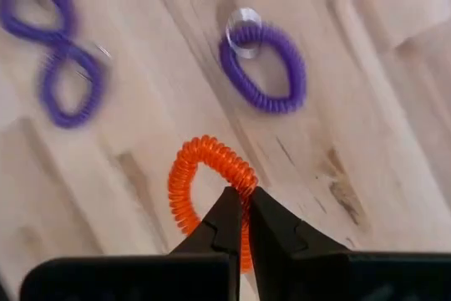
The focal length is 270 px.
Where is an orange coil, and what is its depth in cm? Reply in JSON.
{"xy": [205, 150], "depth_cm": 11.3}
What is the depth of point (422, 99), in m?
0.157
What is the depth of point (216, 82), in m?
0.174
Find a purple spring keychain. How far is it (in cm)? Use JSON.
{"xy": [260, 33], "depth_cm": 16.2}
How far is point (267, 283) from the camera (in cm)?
7.4
